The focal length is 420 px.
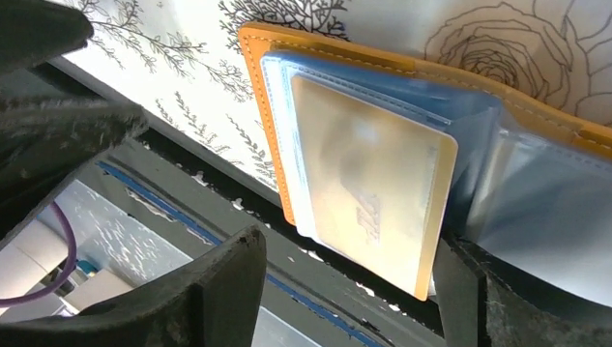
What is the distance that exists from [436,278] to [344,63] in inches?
3.09

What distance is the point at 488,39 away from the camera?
0.096 m

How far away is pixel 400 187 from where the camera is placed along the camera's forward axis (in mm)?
126

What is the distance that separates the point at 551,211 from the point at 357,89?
2.40 inches

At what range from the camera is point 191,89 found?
7.23 inches

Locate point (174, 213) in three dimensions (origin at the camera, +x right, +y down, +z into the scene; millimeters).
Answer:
(-88, 27, 293)

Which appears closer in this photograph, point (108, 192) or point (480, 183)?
point (480, 183)

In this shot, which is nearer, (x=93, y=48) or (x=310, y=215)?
(x=310, y=215)

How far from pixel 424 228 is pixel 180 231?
222 millimetres

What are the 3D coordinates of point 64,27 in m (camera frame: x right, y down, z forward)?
(-0.089, -0.054, 0.166)

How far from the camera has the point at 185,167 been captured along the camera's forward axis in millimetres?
243

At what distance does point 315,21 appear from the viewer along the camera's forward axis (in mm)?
123

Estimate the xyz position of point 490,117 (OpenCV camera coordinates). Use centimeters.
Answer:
(4.6, -1.4, 10.0)

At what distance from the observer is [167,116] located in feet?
0.695

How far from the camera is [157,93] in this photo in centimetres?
20.3

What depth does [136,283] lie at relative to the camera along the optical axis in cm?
56.5

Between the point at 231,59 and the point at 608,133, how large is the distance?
0.121 m

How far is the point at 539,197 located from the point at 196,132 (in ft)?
0.506

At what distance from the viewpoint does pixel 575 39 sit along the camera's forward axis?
85 millimetres

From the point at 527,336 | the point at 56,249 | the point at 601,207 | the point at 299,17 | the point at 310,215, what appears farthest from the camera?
the point at 56,249

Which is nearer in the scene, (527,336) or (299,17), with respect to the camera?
(527,336)

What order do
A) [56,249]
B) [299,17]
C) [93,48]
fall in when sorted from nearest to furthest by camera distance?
[299,17] → [93,48] → [56,249]
